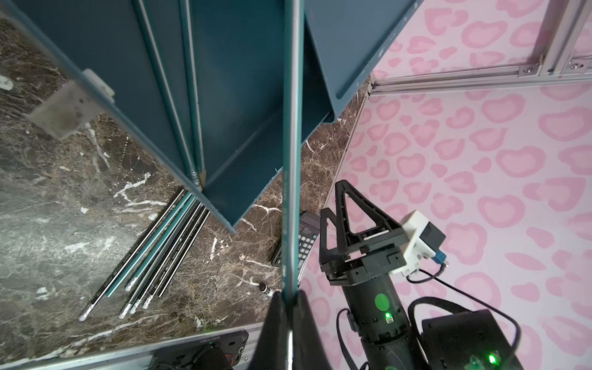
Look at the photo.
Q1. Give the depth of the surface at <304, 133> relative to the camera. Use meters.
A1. Approximately 0.168 meters

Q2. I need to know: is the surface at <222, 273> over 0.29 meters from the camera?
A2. Yep

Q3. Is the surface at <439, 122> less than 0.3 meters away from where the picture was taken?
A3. Nope

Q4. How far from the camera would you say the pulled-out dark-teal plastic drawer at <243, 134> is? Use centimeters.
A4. Approximately 18.9 centimeters

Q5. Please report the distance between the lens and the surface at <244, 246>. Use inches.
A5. Approximately 16.5 inches

